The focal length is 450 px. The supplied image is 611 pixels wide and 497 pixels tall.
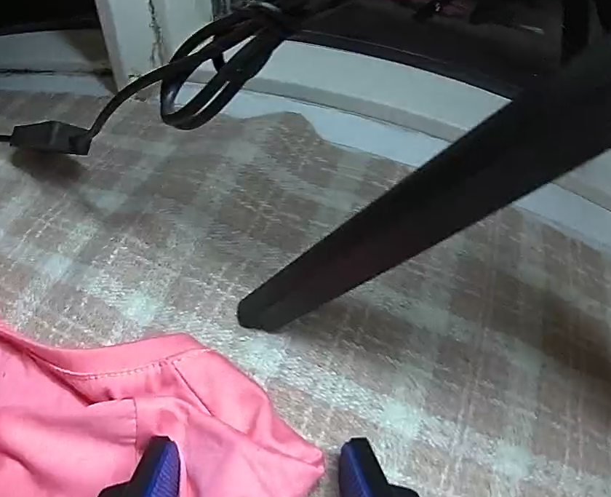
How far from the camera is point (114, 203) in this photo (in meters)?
0.192

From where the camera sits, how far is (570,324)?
0.159m

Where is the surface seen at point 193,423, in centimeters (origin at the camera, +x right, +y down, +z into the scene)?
(-3.1, 4.8, 11.5)

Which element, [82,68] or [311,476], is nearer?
[311,476]

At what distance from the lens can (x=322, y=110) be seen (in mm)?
240

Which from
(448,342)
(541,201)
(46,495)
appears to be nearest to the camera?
(46,495)

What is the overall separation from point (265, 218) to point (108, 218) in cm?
7.0

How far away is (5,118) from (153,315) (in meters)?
0.207

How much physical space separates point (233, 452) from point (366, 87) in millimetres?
212

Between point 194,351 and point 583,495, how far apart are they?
140 mm

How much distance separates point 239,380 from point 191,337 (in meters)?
0.021

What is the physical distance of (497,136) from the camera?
3.03 inches

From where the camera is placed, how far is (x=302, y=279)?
124mm

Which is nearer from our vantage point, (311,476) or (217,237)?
(311,476)

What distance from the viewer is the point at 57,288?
0.524 ft

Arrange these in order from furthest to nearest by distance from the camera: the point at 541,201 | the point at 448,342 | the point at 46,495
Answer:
the point at 541,201
the point at 448,342
the point at 46,495

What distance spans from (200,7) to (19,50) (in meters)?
0.176

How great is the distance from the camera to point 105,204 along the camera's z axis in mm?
192

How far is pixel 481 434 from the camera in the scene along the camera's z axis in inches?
5.07

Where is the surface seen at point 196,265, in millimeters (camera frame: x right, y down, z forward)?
(-42, 6, 170)

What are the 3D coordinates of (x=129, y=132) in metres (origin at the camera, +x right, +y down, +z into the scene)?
(-0.094, -0.067, 0.228)

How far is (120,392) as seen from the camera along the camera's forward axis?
119mm
